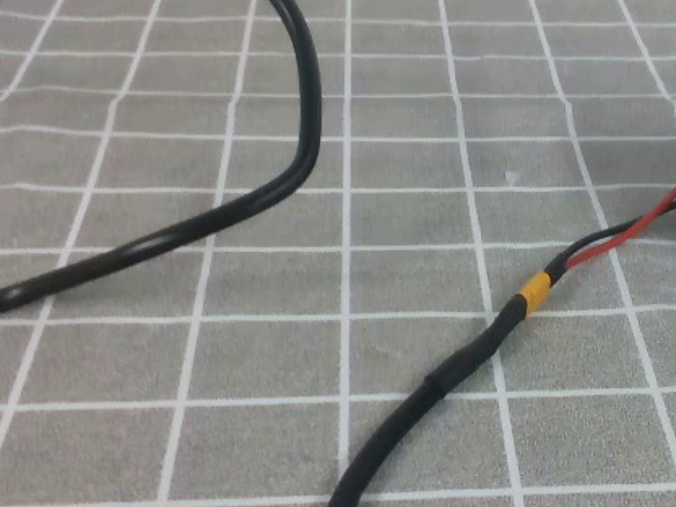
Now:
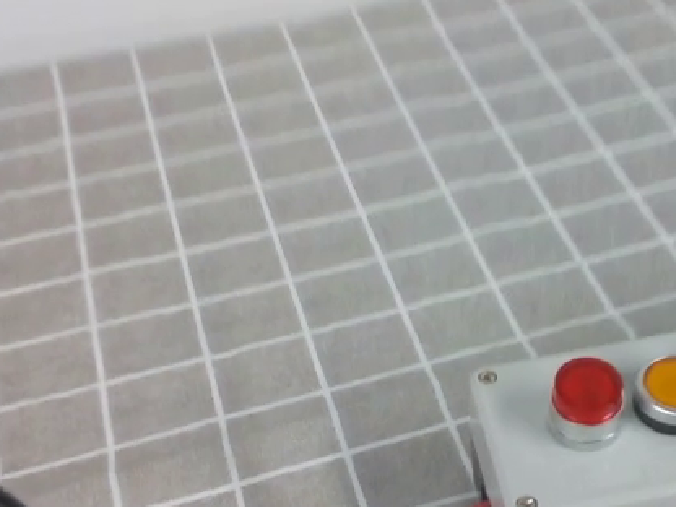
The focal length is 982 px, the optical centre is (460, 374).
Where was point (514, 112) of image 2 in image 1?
out of view
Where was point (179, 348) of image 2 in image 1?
[424, 47]
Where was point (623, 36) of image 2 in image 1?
out of view
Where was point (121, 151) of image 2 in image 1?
out of view
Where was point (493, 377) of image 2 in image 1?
out of view
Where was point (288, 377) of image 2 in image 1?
[525, 82]
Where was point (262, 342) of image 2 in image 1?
[504, 56]
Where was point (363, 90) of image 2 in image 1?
out of view
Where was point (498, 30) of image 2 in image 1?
out of view
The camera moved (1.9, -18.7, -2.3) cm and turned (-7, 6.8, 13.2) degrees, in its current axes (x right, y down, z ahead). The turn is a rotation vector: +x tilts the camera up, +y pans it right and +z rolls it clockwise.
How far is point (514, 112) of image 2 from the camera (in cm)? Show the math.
Same point in image 1: out of view, so can't triangulate
Depth by eye ≈ 58.0 cm
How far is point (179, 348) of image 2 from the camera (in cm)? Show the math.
Same point in image 1: (424, 47)
Lens distortion: small
Corrected for the turn = (424, 47) rotated by (7, -6.8, -13.2) degrees = (209, -66)
Disparity in y = -66 - 348 = -414 px
Pixels from centre = -66 - 374 = -440 px
Depth = (focal length * move down - pixels from centre * move ahead) / disparity = (982 * (-18.7) - (-440) * (-2.3)) / (-414) = (-18363.4 - 1012) / (-414) = -19375.4 / (-414) = 46.8 cm
